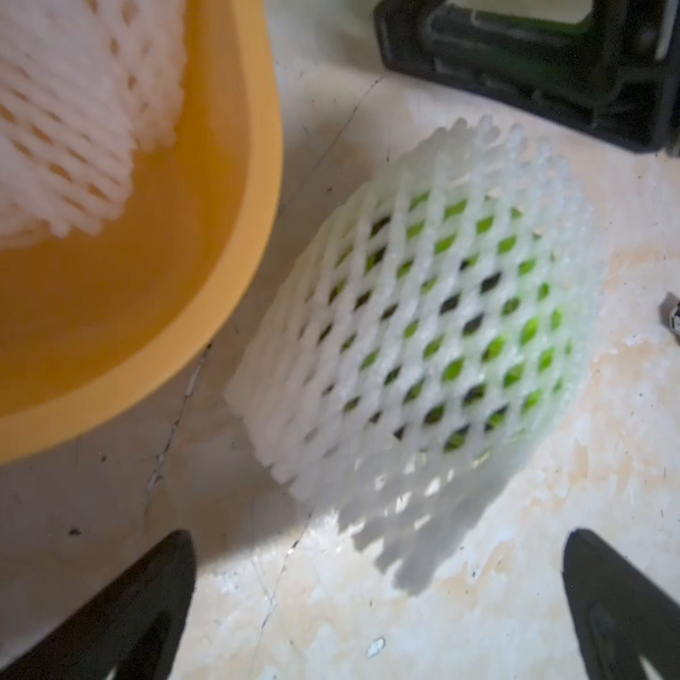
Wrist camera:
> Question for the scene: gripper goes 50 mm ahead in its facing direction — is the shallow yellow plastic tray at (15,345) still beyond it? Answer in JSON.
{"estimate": false}
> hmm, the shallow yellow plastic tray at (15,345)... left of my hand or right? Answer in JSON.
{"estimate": "left"}
